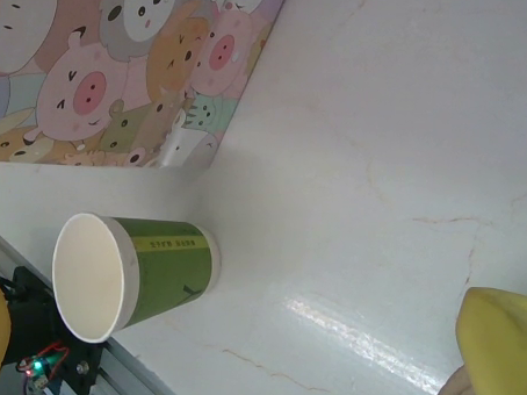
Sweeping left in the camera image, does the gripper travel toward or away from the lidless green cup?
toward
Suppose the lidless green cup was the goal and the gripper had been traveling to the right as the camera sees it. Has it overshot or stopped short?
overshot
